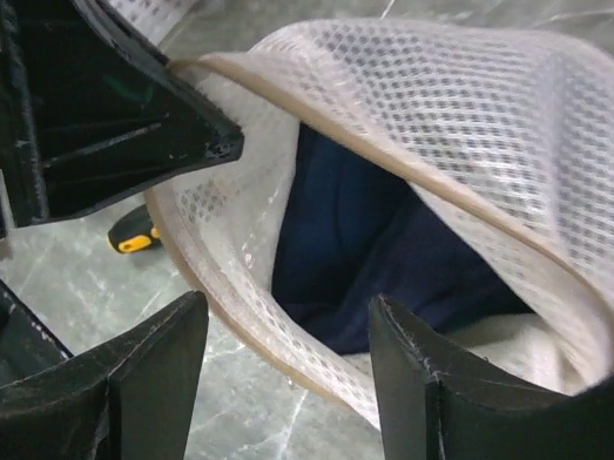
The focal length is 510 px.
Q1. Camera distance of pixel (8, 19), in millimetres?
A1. It's about 116 millimetres away.

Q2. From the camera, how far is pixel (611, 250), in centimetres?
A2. I'd estimate 18.0 centimetres.

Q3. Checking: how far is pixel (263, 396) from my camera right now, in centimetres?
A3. Roughly 29.6 centimetres from the viewpoint.

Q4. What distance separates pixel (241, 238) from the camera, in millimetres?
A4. Roughly 203 millimetres from the viewpoint.

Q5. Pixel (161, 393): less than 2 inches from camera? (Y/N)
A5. N

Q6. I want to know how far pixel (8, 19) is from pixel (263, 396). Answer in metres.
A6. Just about 0.235 metres.

